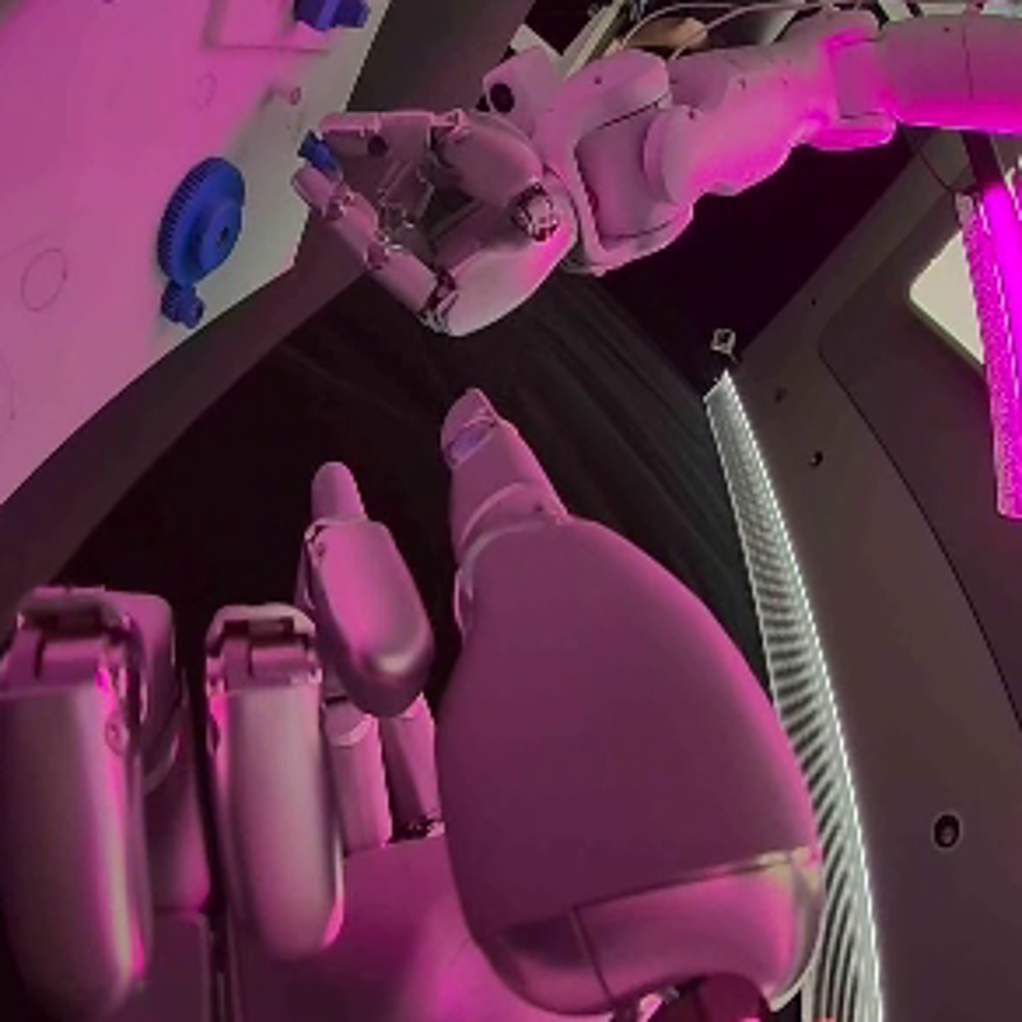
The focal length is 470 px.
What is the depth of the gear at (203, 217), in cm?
21.3
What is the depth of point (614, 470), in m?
1.46
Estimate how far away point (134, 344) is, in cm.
22.3
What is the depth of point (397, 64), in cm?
31.0
